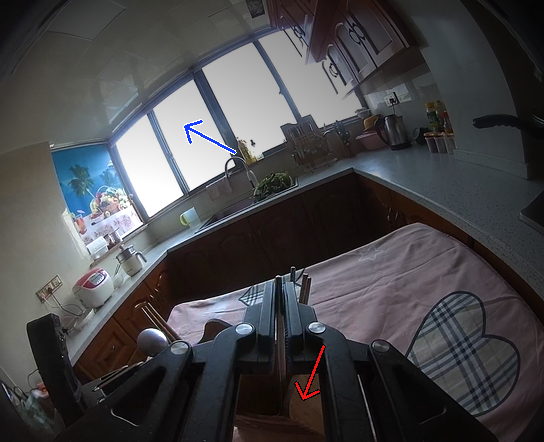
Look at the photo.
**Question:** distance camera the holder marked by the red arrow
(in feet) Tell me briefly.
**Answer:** Looks like 0.4 ft.

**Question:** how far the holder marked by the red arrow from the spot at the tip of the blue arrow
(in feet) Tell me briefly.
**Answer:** About 7.4 ft, straight-line.

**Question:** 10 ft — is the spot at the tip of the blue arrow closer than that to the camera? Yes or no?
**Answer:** yes

